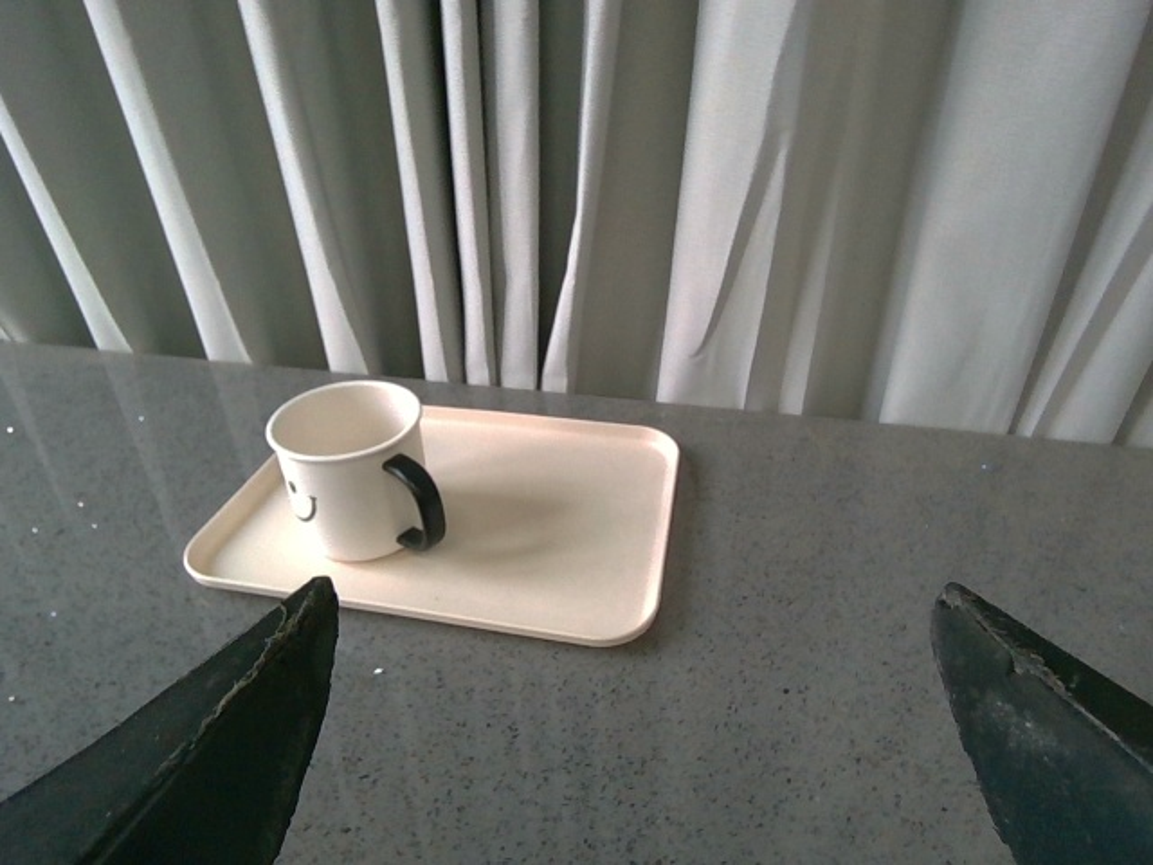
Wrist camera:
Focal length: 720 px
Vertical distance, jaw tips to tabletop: 9.5 in
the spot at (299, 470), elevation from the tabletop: 3.1 in
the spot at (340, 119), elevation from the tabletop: 9.0 in
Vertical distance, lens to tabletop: 12.3 in
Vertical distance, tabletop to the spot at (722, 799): 0.0 in
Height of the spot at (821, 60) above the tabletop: 10.8 in
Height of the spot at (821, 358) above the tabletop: 2.2 in
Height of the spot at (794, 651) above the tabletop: 0.0 in
